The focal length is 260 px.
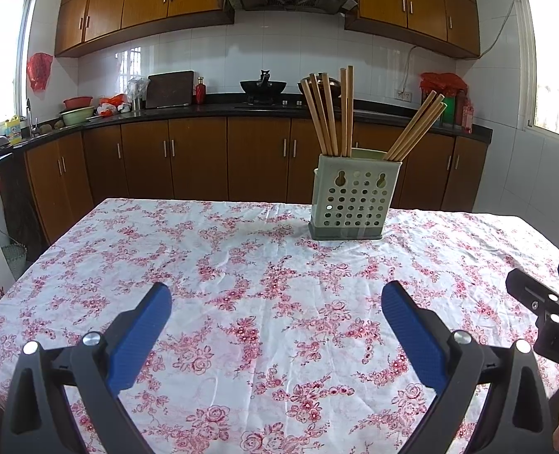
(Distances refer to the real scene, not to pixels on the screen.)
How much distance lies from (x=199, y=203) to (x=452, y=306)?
49.7 centimetres

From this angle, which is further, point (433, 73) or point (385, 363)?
point (433, 73)

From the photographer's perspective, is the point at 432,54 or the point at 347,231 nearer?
the point at 347,231

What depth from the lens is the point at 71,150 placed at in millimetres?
1283

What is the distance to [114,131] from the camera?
137.4 cm

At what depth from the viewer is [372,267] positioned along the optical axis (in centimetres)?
35.6

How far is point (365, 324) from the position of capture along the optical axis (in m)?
0.26

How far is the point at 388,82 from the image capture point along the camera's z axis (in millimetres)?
1728

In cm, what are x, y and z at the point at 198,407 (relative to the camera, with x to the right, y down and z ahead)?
(-6.8, 15.5, 16.9)

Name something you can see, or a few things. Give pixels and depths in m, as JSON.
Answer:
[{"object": "pale perforated utensil holder", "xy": [354, 201], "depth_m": 0.389}, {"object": "desk", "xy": [71, 258], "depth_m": 0.313}]

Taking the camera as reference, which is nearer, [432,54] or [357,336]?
[357,336]

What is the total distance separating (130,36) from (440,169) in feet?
8.66

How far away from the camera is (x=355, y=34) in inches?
60.96

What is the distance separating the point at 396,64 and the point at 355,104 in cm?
54.9

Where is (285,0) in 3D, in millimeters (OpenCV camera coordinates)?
(48, -1565, 1253)

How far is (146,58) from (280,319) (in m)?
2.32

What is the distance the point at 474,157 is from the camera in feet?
4.75

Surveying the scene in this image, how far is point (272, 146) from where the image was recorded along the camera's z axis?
4.807ft
